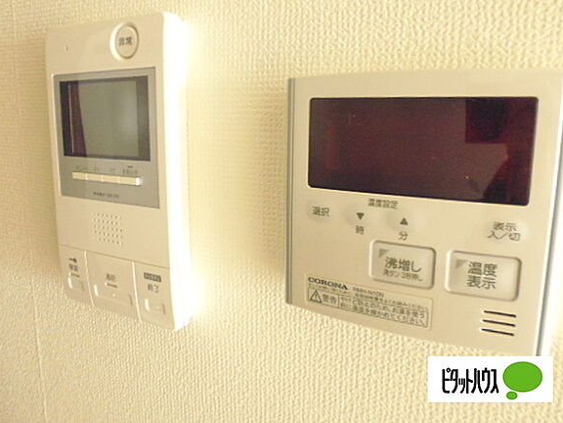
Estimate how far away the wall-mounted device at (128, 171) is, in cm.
30.4
